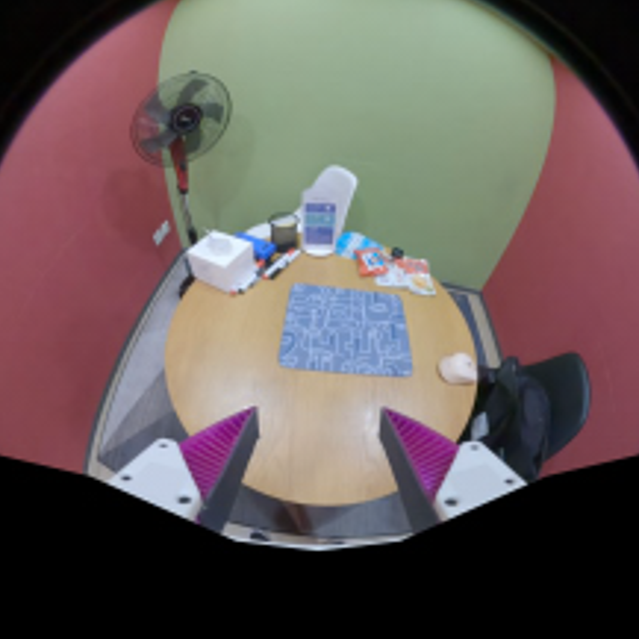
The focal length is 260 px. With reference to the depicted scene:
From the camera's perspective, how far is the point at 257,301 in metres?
0.639

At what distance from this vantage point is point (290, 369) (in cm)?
53.0

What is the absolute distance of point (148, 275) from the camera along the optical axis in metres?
1.403

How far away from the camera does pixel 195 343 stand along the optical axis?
0.543 meters

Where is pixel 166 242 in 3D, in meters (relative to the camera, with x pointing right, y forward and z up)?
(-1.079, 1.526, 0.538)

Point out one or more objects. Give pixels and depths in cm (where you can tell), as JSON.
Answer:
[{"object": "blue-grey patterned mouse mat", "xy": [348, 331], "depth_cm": 60.4}, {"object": "black chair", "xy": [572, 396]}, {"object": "black standing fan", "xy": [184, 119], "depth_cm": 62.8}, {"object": "white-and-blue container", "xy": [331, 207], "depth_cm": 66.7}, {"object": "round wooden table", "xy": [239, 387], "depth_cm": 49.2}, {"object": "white box", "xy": [228, 266], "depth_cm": 58.9}]

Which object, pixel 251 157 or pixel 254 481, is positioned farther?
pixel 251 157

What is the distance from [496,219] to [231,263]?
1653mm

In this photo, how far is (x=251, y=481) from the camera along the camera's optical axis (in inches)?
14.89

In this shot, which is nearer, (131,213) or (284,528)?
(284,528)

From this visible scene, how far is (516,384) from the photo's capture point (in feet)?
1.824

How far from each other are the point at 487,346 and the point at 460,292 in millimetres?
504

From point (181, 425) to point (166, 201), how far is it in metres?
1.404

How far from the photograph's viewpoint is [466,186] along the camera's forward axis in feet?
3.940

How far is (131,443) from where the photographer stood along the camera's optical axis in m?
0.922

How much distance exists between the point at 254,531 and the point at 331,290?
3.431 feet

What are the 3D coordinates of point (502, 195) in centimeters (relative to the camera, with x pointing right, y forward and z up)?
(115.9, 116.9, 78.0)

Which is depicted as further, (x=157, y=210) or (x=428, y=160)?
(x=157, y=210)
